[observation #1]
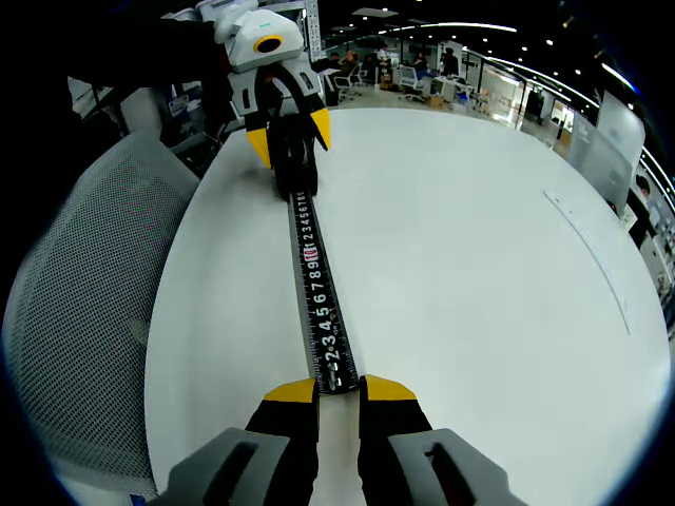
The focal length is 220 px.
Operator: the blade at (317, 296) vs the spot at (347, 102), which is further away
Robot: spot at (347, 102)
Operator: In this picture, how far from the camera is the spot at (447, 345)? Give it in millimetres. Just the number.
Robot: 136
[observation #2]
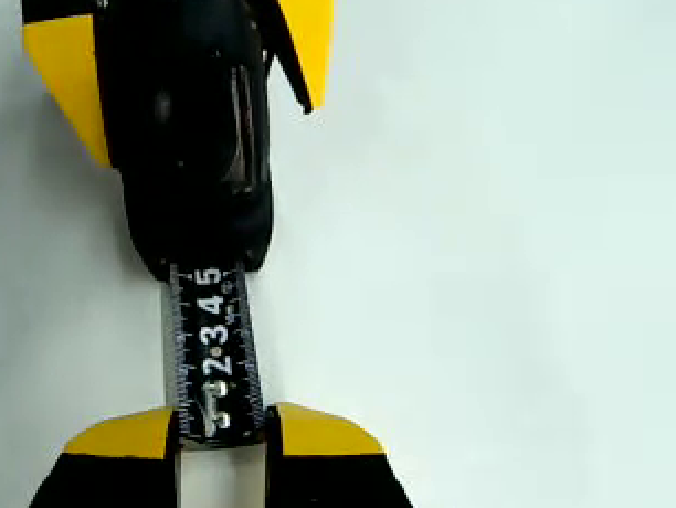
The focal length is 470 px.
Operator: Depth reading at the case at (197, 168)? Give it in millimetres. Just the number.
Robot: 114
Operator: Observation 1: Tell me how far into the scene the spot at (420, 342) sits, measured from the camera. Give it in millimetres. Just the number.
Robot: 140
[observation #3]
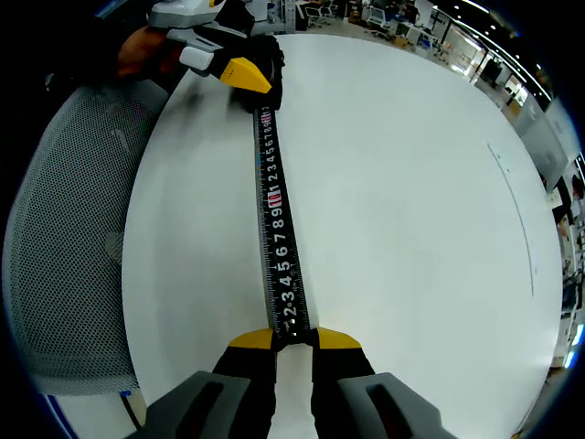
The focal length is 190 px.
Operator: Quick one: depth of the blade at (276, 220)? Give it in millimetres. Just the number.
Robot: 128
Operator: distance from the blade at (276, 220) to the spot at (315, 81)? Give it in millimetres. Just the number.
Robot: 221
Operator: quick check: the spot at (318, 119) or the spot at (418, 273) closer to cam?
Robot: spot at (418, 273)
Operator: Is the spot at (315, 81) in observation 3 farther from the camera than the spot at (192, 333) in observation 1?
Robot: yes
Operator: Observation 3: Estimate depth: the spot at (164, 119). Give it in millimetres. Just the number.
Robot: 191
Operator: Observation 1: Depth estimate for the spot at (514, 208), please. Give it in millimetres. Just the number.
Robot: 226
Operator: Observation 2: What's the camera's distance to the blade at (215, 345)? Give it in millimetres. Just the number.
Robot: 130
